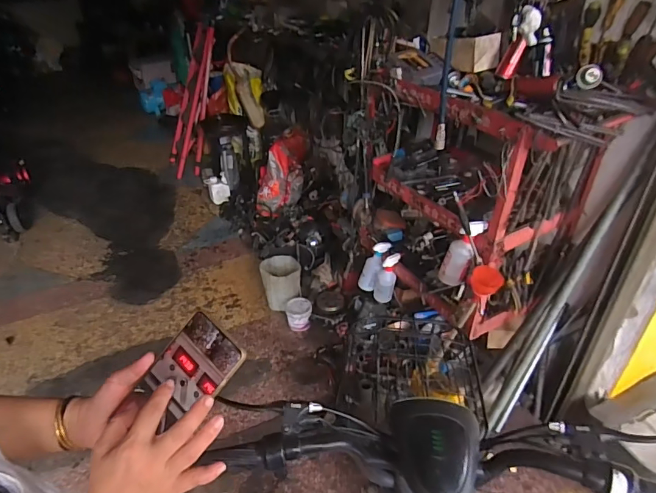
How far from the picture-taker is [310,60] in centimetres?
242.7

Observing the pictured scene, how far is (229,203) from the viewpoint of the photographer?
275.0cm

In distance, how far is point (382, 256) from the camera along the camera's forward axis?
1.690 metres

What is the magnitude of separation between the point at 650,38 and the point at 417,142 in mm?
787

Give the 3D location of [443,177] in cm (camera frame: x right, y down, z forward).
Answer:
(39.7, -24.2, 158.1)

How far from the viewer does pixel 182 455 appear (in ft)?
1.290

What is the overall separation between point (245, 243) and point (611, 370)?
172.7 cm

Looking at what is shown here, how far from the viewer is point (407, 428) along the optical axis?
0.585 metres

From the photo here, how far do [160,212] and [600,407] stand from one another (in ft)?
7.956

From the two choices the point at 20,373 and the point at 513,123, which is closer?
the point at 513,123

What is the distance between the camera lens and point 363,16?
60.62 inches

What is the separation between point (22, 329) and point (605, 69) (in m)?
2.309

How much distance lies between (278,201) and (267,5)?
1132mm

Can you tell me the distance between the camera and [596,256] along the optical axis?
1.267m

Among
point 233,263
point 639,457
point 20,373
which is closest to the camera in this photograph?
point 639,457

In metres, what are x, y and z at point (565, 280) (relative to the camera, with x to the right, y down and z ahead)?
(0.668, 0.098, 1.315)

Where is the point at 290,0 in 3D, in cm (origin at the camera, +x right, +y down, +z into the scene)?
(-20.7, -133.1, 237.2)

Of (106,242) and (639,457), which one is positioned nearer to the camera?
(639,457)

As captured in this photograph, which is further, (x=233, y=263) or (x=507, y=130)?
(x=233, y=263)

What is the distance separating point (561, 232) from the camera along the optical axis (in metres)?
1.364

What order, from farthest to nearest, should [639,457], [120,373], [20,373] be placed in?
[20,373] → [639,457] → [120,373]

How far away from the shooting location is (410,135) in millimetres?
1801

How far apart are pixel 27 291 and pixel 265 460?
6.729 ft
